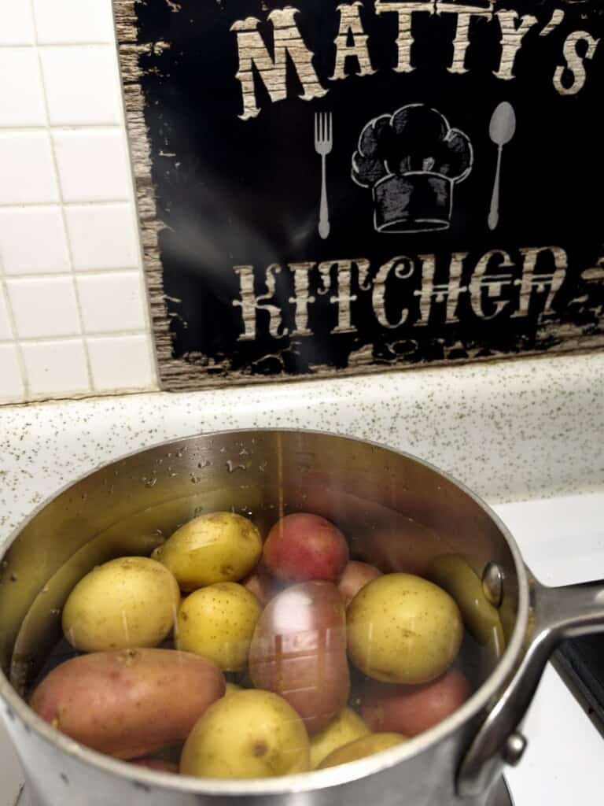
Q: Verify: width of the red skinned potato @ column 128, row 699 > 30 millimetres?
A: Yes
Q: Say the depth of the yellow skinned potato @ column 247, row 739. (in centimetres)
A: ~40.5 centimetres
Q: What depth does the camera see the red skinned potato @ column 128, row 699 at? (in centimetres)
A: ~41.2 centimetres
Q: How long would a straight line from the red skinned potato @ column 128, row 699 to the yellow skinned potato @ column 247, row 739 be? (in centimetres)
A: ~4.8 centimetres
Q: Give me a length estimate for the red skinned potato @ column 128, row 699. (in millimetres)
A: ~74 millimetres
